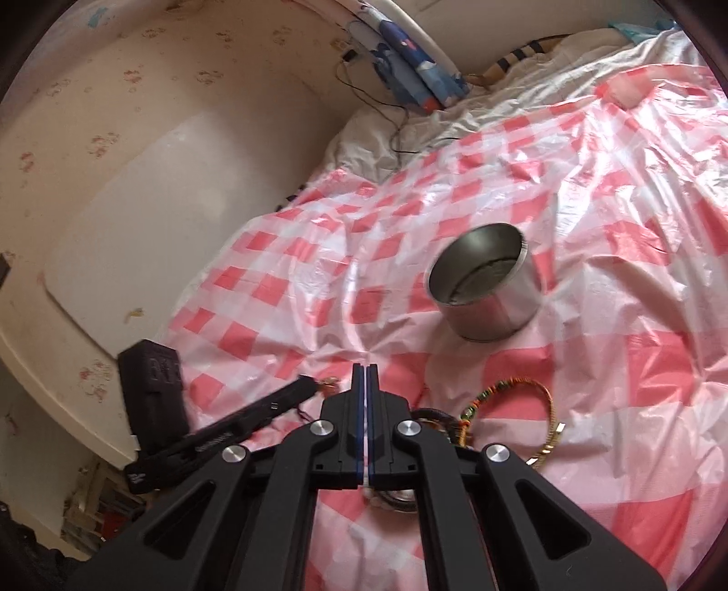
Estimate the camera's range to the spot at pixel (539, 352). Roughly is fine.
Somewhere near 17 centimeters.
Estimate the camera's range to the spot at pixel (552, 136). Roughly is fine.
Somewhere near 32 centimeters.
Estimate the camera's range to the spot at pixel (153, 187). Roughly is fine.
Somewhere near 62 centimeters.
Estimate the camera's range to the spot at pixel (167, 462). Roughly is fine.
Somewhere near 13 centimeters.
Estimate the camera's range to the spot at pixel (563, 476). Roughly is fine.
Somewhere near 10 centimeters.
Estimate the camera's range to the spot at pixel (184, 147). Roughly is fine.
Somewhere near 68 centimeters.
